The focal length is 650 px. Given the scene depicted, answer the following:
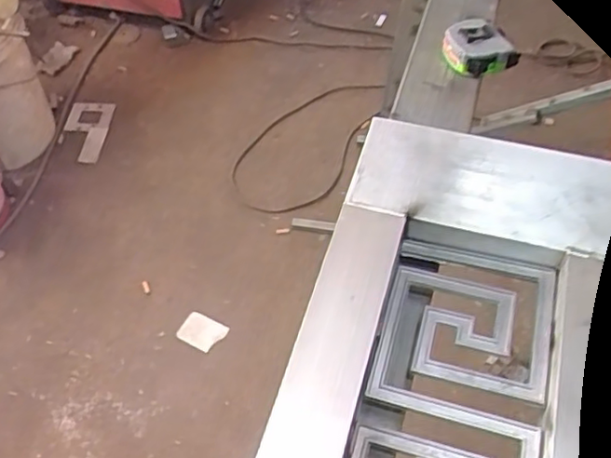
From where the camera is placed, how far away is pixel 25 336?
1.47 m

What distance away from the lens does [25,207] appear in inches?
67.30

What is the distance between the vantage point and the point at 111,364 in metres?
1.45

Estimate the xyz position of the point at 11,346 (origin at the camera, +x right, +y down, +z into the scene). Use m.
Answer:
(-0.667, 0.267, 1.464)

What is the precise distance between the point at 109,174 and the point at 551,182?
1464 mm

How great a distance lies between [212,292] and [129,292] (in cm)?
19.6

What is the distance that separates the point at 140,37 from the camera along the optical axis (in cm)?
233.2

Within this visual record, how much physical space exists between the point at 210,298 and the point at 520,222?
1.14 m

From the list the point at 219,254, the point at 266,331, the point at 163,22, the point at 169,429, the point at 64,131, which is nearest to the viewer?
the point at 169,429

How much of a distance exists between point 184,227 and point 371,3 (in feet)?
4.83

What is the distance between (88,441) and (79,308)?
32.3 centimetres

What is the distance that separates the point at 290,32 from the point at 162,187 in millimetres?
964

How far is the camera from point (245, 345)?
1.46 meters

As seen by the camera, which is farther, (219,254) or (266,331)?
(219,254)

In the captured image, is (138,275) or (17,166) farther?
(17,166)

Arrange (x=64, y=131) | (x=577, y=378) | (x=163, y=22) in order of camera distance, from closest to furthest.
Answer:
(x=577, y=378) → (x=64, y=131) → (x=163, y=22)

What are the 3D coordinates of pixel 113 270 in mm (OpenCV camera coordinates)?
(-466, 100, 1563)

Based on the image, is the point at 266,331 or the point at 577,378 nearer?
the point at 577,378

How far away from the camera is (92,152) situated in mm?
1840

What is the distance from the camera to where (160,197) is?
1756mm

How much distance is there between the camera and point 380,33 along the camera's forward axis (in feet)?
7.55

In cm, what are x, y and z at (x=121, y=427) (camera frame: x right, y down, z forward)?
(-38.1, 41.2, 133.6)

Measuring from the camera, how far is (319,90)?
215.7 centimetres
